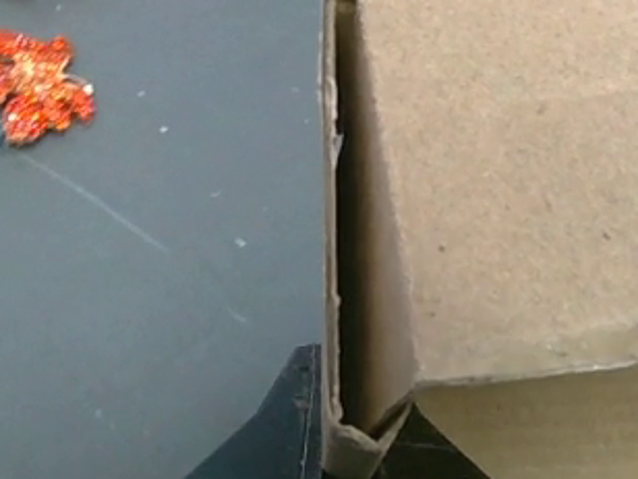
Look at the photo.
The z-distance from the camera to point (214, 69) is 0.28 metres.
In the comparison between point (452, 457) and point (88, 436), the closer to the camera is point (452, 457).
The photo places point (516, 38) at a depth of 0.08 metres.
